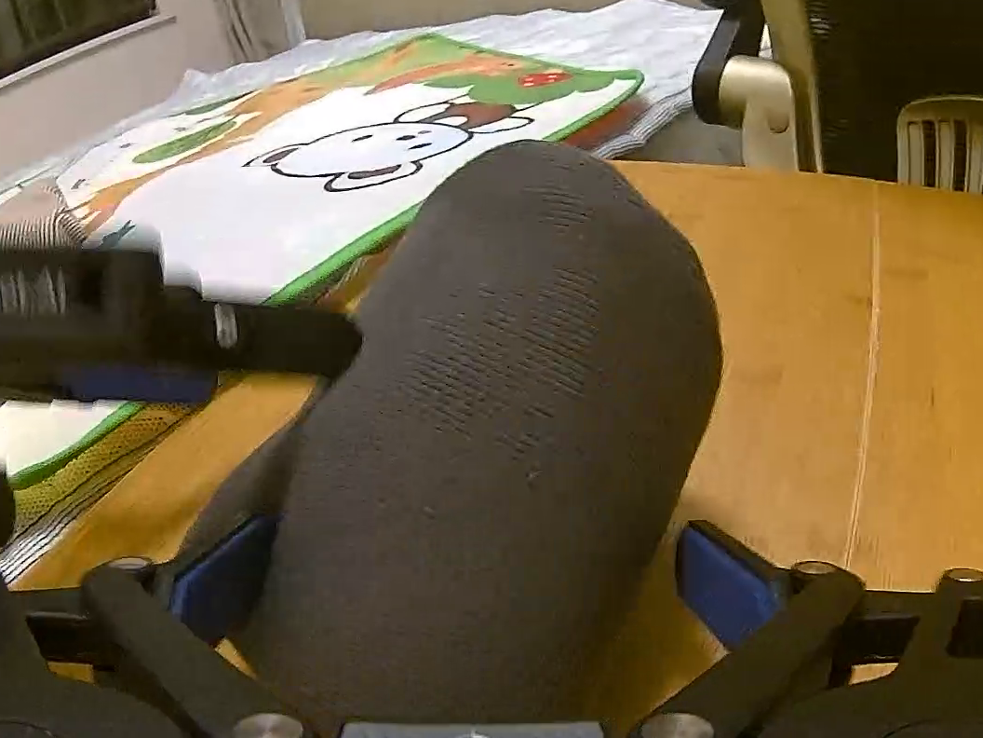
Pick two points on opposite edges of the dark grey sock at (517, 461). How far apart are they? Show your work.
True span ≈ 7.2 cm
Opposite edges: (339, 378), (663, 530)
Apparent span = √((663 - 339)² + (530 - 378)²) = 358 px
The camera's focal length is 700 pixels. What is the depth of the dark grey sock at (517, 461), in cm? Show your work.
Depth = focal length × true span / apparent span = 700 × 7.2 / 358 = 14.1 cm
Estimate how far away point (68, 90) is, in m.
2.028
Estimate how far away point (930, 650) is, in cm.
6.2
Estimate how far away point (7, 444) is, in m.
0.277
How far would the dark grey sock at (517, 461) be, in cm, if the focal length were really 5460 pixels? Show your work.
Depth = focal length × true span / apparent span = 5460 × 7.2 / 358 = 109.8 cm
